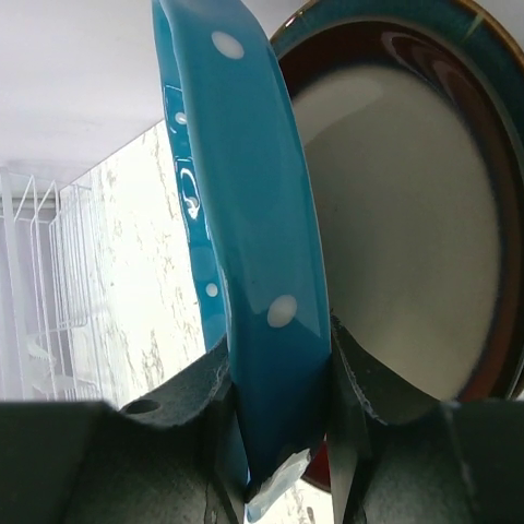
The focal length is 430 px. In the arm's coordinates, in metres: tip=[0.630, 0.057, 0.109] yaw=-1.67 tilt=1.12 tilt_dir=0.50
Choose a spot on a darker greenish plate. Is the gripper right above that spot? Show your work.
Darker greenish plate: at (519, 93)
Going straight down, the gripper lands at: (427, 301)
Offset right in the image ≈ 0.060 m
Offset up in the image ≈ 0.072 m
Image right, in the arm's axes = (cos(yaw), sin(yaw)) = (cos(-1.67), sin(-1.67)) = (-0.099, -0.995)
Image up, in the arm's axes = (-sin(yaw), cos(yaw)) = (0.995, -0.099)
Move = offset right × image right + offset up × image up = 0.060 × (-0.099, -0.995) + 0.072 × (0.995, -0.099) = (0.066, -0.067) m
New position = tip + move = (0.630, 0.057) + (0.066, -0.067) = (0.696, -0.010) m
Distance to move = √(0.066² + (-0.067)²) = 0.094 m
Lined up (within 0.02 m)? 0.094 ≥ 0.02, so no
